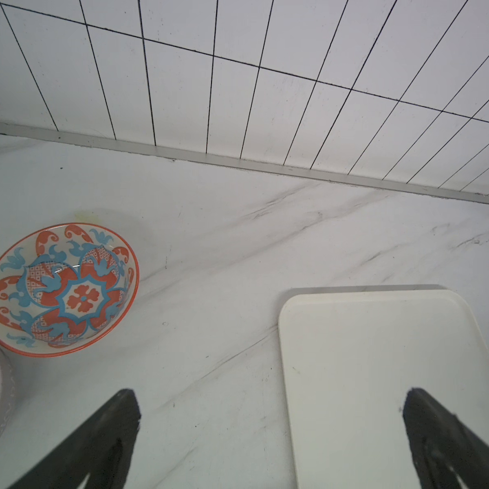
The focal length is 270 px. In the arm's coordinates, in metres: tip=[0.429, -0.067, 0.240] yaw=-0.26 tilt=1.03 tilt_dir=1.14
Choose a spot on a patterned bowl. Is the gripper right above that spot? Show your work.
Patterned bowl: pixel (59, 291)
Where the gripper would land: (205, 412)
Error right in the image ≈ -0.159 m
Error up in the image ≈ 0.100 m
Image right, in the arm's axes = (cos(yaw), sin(yaw)) = (cos(-0.26), sin(-0.26)) = (0.966, -0.257)
Image up, in the arm's axes = (-sin(yaw), cos(yaw)) = (0.257, 0.966)
Move = error right × image right + error up × image up = -0.159 × (0.966, -0.257) + 0.100 × (0.257, 0.966) = (-0.128, 0.137) m
Goal = tip + move = (0.429, -0.067) + (-0.128, 0.137) = (0.301, 0.070) m
Length of the move = √((-0.128)² + 0.137²) = 0.187 m
Lined up (within 0.02 m)? 0.187 ≥ 0.02, so no
